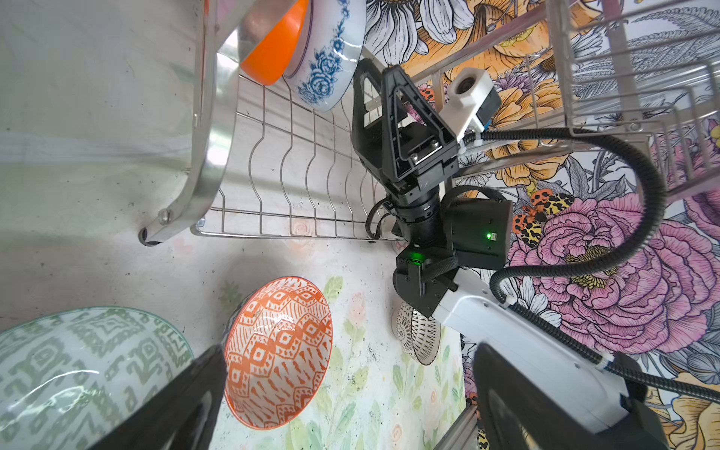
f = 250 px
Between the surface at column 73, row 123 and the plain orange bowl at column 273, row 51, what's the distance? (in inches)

That's roughly 6.1 in.

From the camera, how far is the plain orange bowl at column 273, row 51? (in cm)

Approximately 20.0 cm.

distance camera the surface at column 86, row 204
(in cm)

I'd estimate 18.6 cm.

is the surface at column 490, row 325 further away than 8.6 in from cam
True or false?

true

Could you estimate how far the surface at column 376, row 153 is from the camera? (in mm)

Roughly 255 mm.

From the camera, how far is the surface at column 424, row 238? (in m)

0.306 m from the camera.

